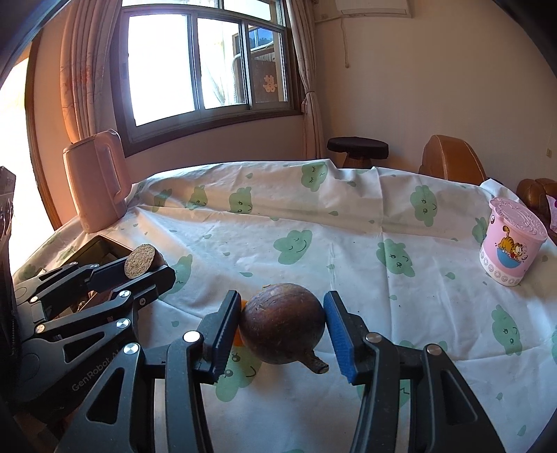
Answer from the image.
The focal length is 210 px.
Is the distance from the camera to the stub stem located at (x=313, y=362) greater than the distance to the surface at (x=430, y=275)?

no

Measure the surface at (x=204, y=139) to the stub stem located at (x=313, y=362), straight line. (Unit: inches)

58.8 in

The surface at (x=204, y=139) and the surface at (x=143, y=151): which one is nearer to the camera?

the surface at (x=143, y=151)

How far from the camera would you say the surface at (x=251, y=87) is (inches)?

58.3 in

